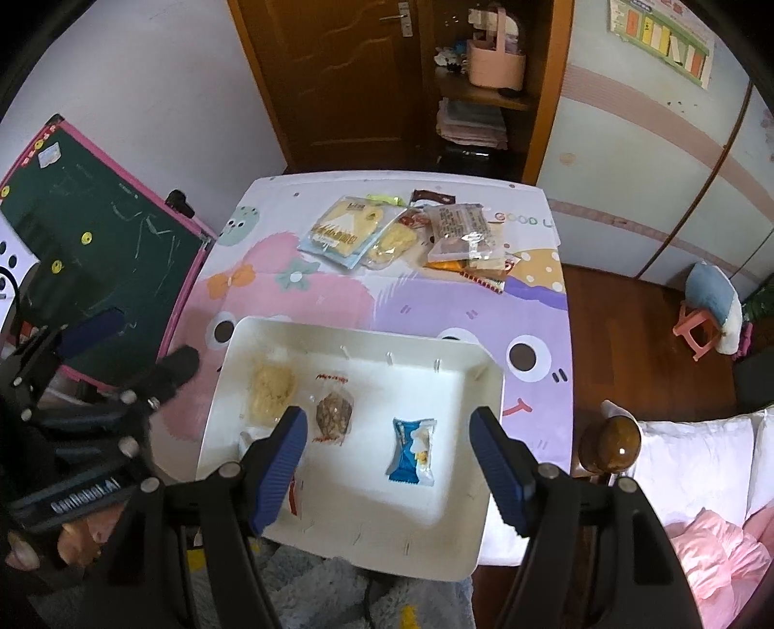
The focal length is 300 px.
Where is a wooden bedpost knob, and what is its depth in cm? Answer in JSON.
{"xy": [609, 443], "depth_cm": 39.8}
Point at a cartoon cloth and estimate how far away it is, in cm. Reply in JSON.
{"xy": [339, 295], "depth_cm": 44.2}
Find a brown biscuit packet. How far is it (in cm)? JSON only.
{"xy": [333, 411], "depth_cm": 34.7}
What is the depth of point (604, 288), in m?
1.140
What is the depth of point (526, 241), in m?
0.452
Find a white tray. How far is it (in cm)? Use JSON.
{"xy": [450, 489], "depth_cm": 31.5}
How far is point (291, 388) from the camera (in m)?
0.375
